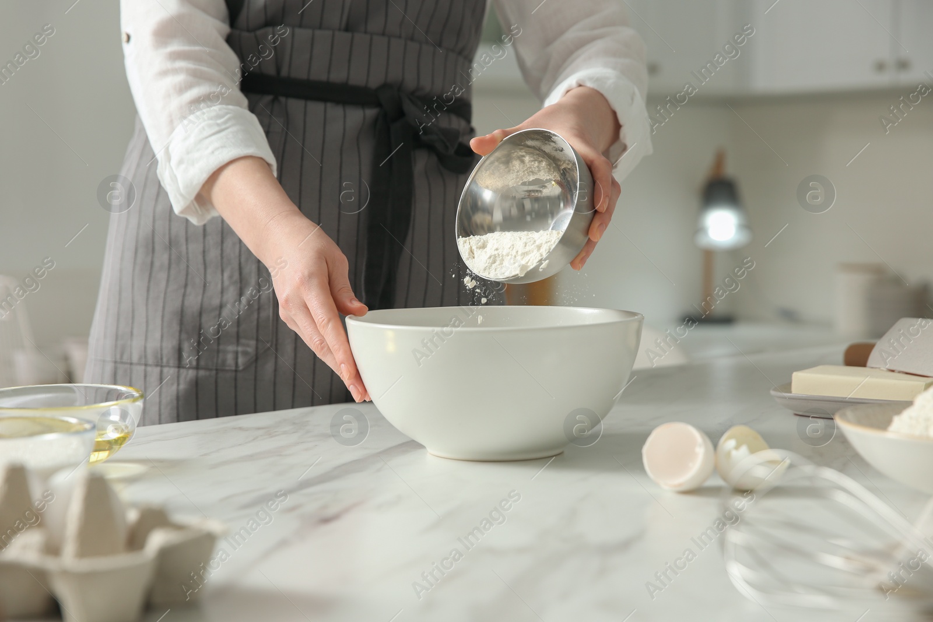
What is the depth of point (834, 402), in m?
0.657
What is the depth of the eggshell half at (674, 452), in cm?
49.7
